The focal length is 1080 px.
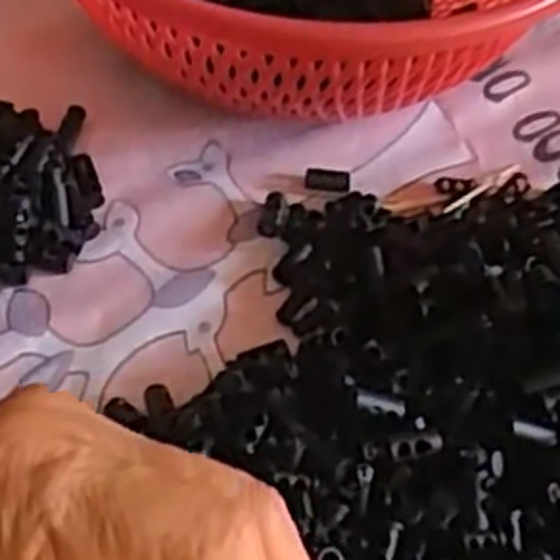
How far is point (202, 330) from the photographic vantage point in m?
0.402

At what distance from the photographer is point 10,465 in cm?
20.0

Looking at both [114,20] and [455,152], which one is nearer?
[114,20]

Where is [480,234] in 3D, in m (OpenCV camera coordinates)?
(0.077, -0.018, 0.425)

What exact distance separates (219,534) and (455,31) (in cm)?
23.7

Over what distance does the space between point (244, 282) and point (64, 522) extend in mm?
224

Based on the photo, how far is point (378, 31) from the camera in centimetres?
37.7

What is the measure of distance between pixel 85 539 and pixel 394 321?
208mm

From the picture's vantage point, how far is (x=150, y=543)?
19.8 centimetres

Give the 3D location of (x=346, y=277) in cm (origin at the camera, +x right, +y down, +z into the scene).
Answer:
(2.4, -0.2, 41.1)

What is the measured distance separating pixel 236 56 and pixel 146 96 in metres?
0.090

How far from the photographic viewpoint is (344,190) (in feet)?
1.464

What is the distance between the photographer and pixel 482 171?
0.472 m

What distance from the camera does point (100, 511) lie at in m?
0.200

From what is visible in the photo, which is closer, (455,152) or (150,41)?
(150,41)

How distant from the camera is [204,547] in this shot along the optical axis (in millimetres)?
199

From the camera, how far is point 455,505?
343 mm

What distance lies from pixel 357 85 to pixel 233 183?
0.227 ft

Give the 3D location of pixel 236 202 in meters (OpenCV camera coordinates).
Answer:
(-0.018, -0.032, 0.440)

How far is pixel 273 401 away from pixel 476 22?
0.150 meters
